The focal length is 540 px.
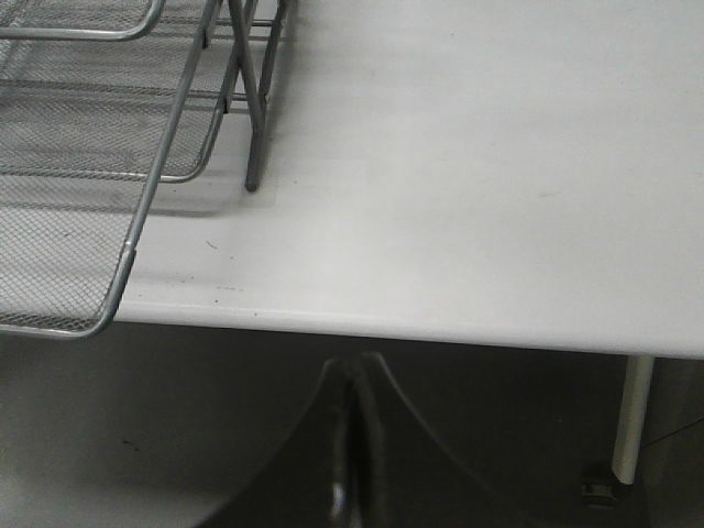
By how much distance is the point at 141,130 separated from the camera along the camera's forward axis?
1.563ft

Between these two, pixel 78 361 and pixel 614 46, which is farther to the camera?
pixel 78 361

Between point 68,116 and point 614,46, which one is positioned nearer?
point 68,116

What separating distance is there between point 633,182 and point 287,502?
1.505 feet

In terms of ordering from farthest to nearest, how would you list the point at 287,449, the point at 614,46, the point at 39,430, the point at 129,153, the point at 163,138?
1. the point at 39,430
2. the point at 614,46
3. the point at 129,153
4. the point at 163,138
5. the point at 287,449

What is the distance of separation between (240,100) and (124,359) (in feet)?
2.236

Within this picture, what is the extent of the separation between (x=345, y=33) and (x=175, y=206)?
0.252 meters

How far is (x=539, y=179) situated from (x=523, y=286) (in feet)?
0.336

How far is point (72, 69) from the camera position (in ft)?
1.703

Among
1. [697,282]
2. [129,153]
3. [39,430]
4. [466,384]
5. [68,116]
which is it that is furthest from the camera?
[39,430]

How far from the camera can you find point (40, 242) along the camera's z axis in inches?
17.21

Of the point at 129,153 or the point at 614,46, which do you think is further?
the point at 614,46

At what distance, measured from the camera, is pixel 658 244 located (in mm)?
417

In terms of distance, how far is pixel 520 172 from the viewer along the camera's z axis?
17.94 inches

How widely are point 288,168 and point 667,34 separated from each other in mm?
396

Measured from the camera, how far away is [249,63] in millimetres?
430

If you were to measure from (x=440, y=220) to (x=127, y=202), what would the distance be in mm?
259

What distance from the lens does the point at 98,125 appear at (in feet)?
1.577

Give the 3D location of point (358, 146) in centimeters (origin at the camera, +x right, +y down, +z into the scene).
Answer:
(0.8, -9.2, 47.7)

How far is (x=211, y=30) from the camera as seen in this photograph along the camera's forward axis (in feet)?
1.185

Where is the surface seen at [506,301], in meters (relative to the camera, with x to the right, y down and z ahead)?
(0.115, 0.037, 0.397)

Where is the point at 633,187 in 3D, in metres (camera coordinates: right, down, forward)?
(0.231, -0.052, 0.444)

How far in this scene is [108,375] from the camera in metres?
1.054
